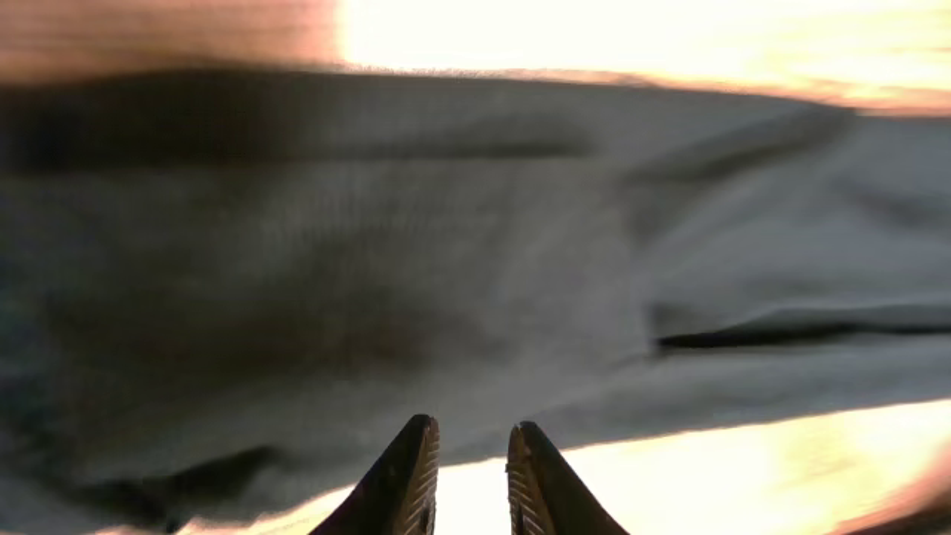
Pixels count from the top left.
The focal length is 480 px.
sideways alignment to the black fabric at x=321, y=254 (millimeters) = left: 55
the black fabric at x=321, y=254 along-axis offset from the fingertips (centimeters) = 8.6
